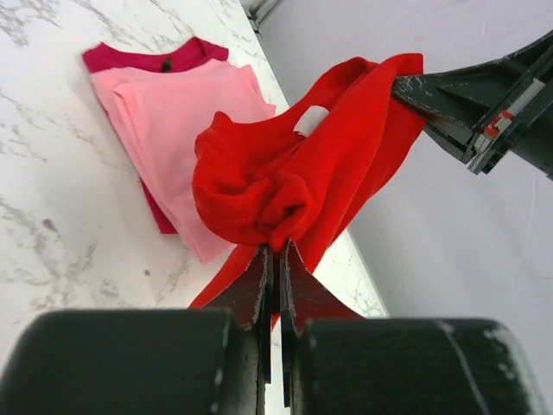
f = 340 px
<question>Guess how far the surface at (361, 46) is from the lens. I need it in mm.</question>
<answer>549 mm.</answer>
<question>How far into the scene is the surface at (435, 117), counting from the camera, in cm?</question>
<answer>25.8 cm.</answer>
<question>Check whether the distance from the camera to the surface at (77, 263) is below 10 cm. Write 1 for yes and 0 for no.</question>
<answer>0</answer>
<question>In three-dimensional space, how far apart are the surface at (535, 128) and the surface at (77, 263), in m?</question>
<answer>0.376 m.</answer>
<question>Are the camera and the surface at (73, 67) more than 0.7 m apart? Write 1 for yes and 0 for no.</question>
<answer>0</answer>
